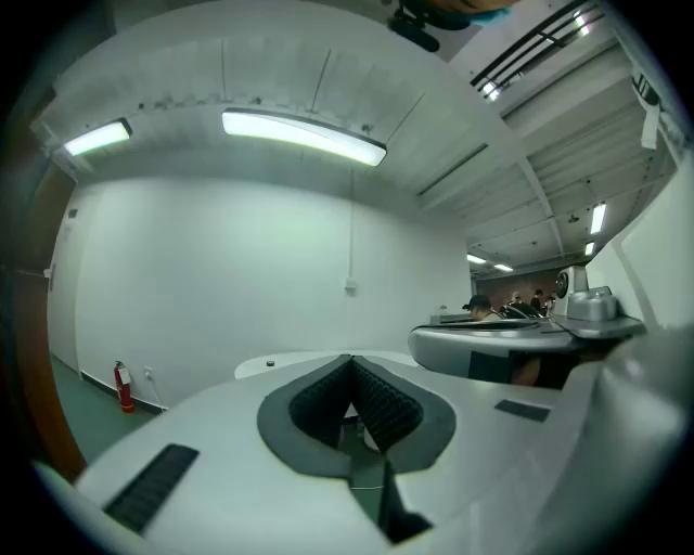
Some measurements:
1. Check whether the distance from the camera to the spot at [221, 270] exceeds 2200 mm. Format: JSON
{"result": false}
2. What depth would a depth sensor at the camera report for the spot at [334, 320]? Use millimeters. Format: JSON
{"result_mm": 1370}
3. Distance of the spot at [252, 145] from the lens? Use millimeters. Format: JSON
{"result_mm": 1271}
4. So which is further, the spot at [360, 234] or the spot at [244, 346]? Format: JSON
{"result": "spot at [360, 234]"}
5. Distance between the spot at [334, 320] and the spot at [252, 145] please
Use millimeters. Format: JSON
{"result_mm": 1927}
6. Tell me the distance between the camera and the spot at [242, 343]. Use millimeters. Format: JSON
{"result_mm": 1066}
